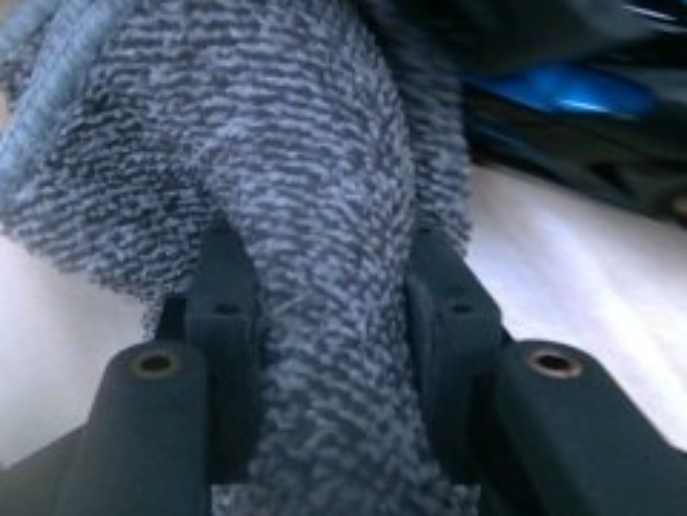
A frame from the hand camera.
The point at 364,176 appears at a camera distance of 3.1 inches.
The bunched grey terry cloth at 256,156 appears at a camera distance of 3.1 inches.
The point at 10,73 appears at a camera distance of 3.7 inches.
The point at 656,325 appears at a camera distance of 4.6 inches.
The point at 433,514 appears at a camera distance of 2.9 inches.
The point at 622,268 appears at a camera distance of 4.7 inches.
